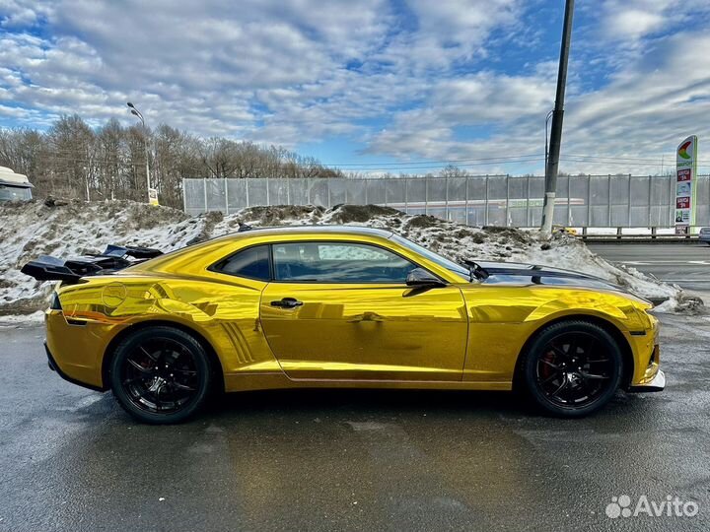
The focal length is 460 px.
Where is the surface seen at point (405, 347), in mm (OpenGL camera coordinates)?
(369, -591, -3320)

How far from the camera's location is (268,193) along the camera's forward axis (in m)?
30.0

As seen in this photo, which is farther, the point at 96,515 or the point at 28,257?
the point at 28,257

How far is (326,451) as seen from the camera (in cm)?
303

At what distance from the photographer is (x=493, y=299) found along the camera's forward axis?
333 centimetres

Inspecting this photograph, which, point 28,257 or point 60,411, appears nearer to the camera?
point 60,411

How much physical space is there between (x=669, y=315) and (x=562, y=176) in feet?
93.3

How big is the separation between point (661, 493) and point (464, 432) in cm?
116

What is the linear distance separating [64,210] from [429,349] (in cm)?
1168

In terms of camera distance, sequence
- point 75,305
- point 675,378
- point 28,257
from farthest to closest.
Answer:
point 28,257 → point 675,378 → point 75,305

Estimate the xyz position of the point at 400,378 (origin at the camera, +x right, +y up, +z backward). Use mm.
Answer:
(337, -829, -3357)

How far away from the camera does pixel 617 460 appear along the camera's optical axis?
2850mm

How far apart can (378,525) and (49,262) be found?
132 inches

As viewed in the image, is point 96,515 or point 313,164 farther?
point 313,164

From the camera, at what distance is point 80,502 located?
8.29 ft

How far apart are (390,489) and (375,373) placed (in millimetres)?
902

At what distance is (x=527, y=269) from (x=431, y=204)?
28.6 metres

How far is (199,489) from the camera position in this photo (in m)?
2.63

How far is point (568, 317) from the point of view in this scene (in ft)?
10.9

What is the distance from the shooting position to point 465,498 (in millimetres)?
2488

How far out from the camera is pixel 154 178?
6097cm

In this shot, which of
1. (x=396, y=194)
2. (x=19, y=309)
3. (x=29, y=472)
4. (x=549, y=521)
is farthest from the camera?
(x=396, y=194)

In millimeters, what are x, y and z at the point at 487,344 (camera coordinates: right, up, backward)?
(961, -568, -3314)
